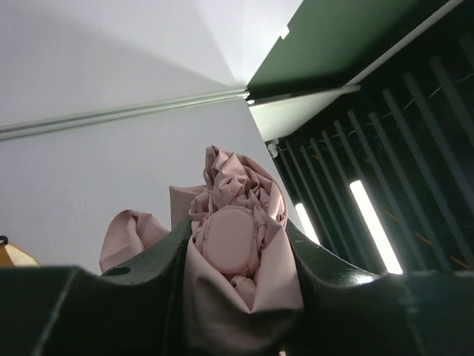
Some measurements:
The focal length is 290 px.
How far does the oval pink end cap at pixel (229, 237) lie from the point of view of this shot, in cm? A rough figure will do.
The camera is 10 centimetres from the oval pink end cap at pixel (229, 237).
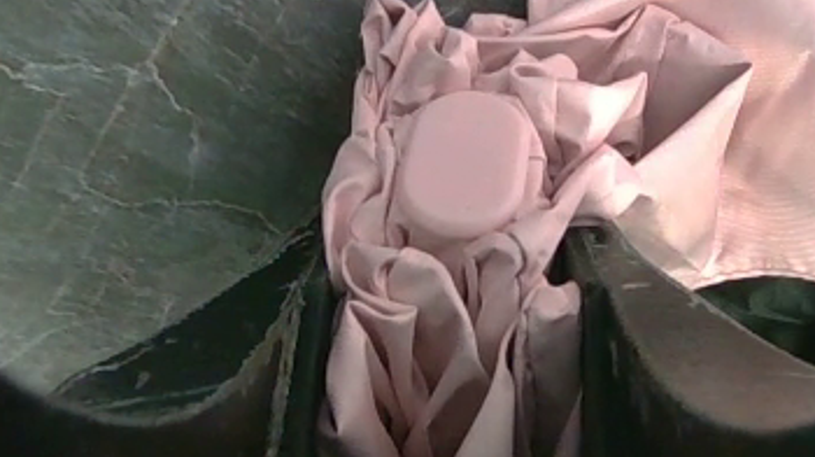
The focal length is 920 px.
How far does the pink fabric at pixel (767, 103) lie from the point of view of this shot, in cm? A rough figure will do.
The camera is 13 centimetres from the pink fabric at pixel (767, 103).
